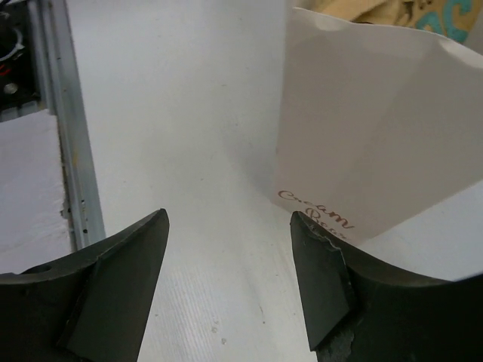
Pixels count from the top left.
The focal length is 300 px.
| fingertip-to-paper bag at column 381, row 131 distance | 3.7 inches |
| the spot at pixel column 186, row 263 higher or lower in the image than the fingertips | lower |
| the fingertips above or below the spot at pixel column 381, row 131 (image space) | below |
